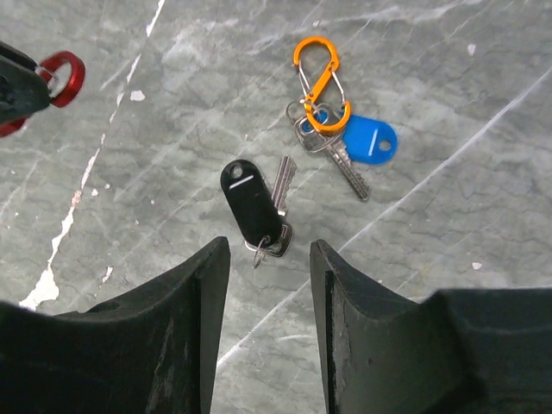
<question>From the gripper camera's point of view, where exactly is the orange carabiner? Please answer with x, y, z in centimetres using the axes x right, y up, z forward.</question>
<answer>1.6, 5.6, 17.0</answer>
